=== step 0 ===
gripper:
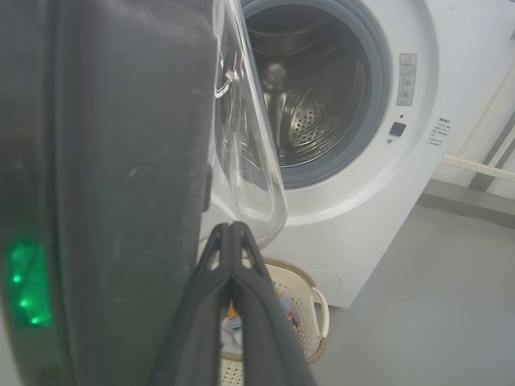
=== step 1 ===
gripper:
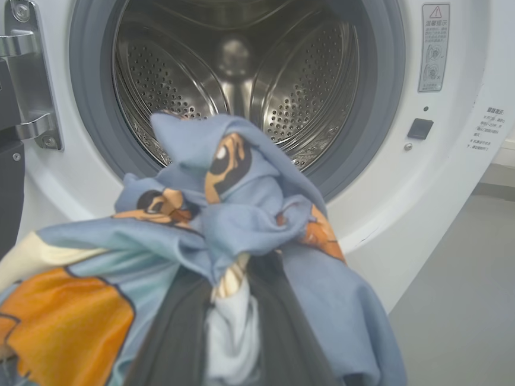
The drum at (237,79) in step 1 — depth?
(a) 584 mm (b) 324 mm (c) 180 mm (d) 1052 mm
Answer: (a) 584 mm
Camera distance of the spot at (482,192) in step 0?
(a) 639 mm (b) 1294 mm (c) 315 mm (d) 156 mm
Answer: (b) 1294 mm
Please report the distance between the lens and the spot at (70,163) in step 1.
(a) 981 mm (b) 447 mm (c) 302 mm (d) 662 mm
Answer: (c) 302 mm
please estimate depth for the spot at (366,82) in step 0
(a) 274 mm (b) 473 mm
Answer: (b) 473 mm
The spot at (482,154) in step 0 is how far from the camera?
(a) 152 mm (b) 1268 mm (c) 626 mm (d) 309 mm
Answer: (b) 1268 mm
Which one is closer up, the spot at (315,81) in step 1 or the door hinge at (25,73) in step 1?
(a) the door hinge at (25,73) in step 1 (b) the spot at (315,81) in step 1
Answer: (a) the door hinge at (25,73) in step 1
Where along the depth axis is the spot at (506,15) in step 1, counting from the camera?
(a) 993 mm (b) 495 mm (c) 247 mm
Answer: (c) 247 mm
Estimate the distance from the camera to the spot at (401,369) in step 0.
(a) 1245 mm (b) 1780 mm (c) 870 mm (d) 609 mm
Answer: (d) 609 mm
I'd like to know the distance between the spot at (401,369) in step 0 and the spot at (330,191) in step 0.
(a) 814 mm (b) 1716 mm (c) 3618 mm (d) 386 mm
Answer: (d) 386 mm
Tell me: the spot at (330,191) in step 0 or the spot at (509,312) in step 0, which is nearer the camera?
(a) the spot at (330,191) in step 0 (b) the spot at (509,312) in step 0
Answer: (a) the spot at (330,191) in step 0
